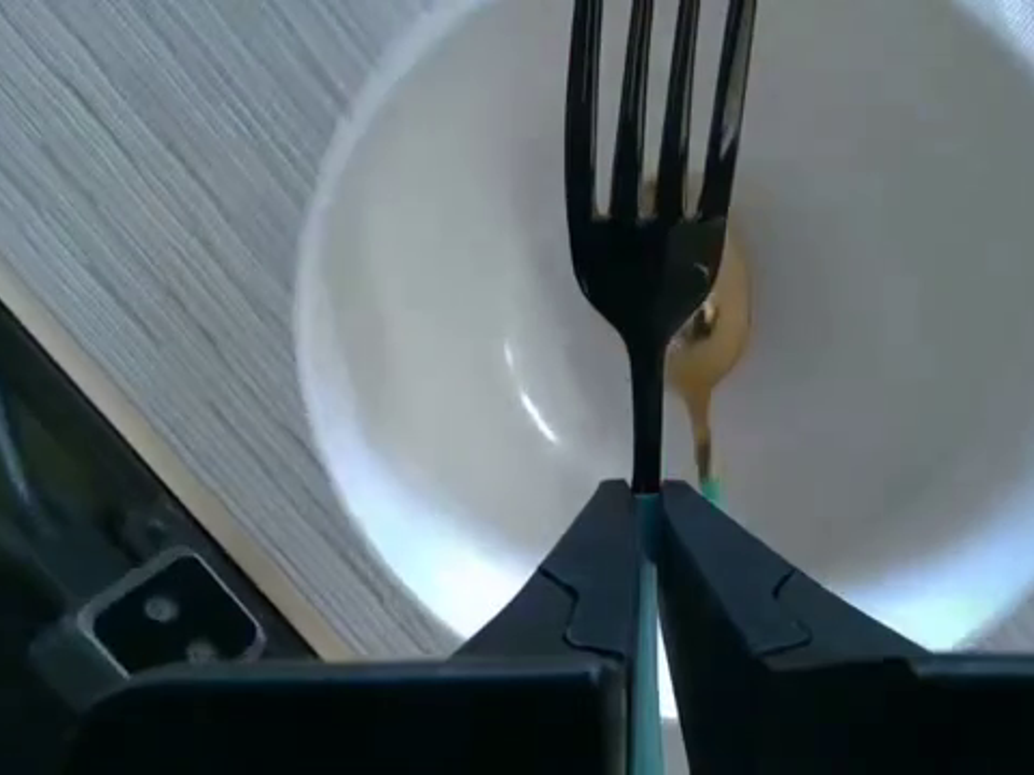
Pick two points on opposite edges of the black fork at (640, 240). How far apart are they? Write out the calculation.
Actual size ≈ 2.3 cm
Edges: (571, 234), (723, 249)
Size in pixels = √((723 - 571)² + (249 - 234)²) = 153 px
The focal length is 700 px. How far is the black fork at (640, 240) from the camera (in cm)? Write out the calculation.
Distance = focal length · actual size / size in pixels = 700 · 2.3 / 153 = 10.5 cm
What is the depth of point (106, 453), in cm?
22.8
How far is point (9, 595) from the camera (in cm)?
21.2
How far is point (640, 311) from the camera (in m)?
0.102
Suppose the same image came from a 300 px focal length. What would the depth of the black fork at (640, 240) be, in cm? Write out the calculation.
Distance = focal length · actual size / size in pixels = 300 · 2.3 / 153 = 4.5 cm
